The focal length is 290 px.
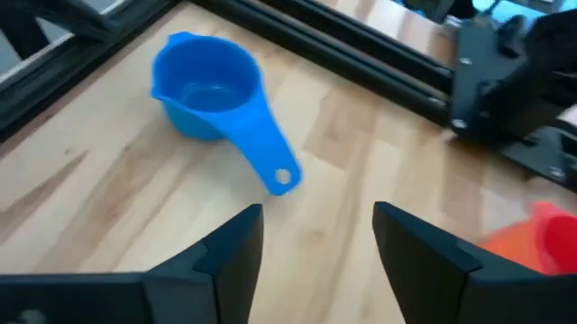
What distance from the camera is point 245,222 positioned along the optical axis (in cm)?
8.6

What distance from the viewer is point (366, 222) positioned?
9.39 inches

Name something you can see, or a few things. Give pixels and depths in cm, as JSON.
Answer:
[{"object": "black frame rail", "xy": [361, 62], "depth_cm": 31.2}]

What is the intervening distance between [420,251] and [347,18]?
1.060 ft

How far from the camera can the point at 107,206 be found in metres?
0.199

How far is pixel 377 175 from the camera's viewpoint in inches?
10.44

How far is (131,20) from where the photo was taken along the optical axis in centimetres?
25.9

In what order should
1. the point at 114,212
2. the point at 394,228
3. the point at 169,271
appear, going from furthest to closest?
the point at 114,212
the point at 394,228
the point at 169,271

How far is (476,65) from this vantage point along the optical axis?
1.086ft

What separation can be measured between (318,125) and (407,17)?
24.0cm

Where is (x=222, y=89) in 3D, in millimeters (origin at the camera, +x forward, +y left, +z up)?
(255, 61, 66)

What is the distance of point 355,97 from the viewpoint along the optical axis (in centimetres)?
31.1

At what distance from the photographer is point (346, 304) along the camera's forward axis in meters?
0.202

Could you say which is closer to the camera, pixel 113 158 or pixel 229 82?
pixel 113 158

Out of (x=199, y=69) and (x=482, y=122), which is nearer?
(x=199, y=69)

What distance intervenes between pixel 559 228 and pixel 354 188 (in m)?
0.146

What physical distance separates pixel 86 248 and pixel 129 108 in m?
0.117

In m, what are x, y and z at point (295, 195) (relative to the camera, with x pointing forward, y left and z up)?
(0.236, -0.003, -0.025)
